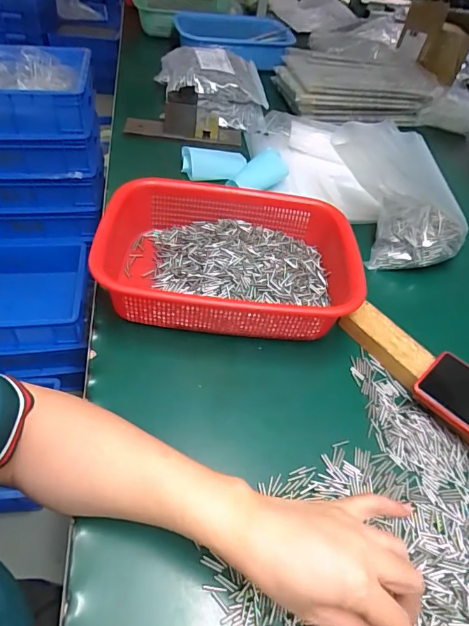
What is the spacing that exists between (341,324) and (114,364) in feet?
0.840

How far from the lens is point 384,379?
0.458 m

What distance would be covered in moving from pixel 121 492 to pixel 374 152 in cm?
47.4

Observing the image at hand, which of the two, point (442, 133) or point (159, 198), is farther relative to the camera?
point (442, 133)

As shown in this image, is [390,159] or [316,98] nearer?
[390,159]

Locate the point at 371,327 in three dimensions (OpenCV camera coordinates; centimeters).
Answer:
(15.3, 1.6, 47.9)

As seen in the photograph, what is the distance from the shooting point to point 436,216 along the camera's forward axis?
56.7cm

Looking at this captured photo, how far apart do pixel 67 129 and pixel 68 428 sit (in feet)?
2.799

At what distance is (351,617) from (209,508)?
106 millimetres

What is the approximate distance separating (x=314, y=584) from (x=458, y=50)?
1.083m

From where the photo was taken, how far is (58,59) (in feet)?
3.379

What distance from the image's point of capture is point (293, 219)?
0.557m

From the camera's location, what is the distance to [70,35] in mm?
2327

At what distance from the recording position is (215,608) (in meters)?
0.306

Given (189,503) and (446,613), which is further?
(446,613)

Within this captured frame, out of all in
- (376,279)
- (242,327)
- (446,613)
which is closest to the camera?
(446,613)

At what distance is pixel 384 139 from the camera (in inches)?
20.00

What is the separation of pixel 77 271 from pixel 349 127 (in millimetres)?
910

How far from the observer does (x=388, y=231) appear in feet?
1.905

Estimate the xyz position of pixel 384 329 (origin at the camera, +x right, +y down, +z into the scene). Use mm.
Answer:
(167, 18, 480)

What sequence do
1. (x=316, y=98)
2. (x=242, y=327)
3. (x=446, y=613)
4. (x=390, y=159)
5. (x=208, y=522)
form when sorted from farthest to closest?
(x=316, y=98), (x=390, y=159), (x=242, y=327), (x=446, y=613), (x=208, y=522)

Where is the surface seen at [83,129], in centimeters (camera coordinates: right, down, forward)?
(-35.7, -43.6, 97.5)

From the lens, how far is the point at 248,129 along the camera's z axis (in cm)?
80.7
